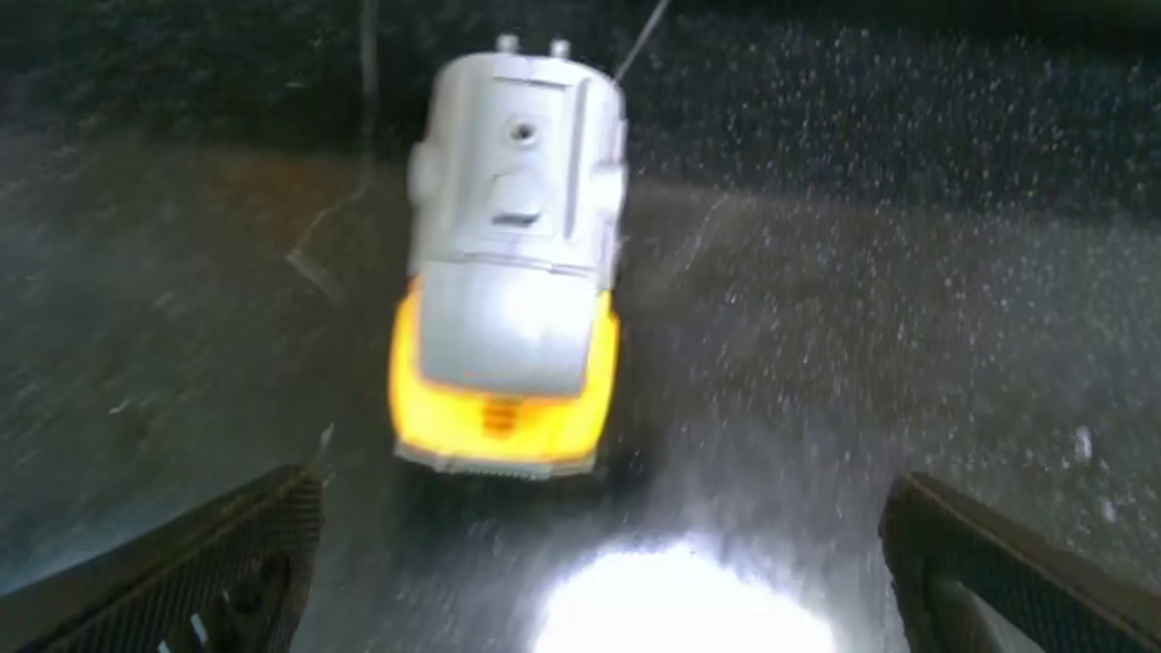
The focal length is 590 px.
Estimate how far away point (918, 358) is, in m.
0.212
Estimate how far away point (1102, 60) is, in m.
0.245
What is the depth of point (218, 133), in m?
0.199
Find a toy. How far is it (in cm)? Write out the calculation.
Location: (501, 365)
Edge pixels: (413, 246), (615, 267)
Size in the image = √((615 - 413)² + (267 - 246)²) = 203 px
True size ≈ 4.7 cm
Distance = focal length × true size / size in the image = 590 × 4.7 / 203 = 13.7 cm
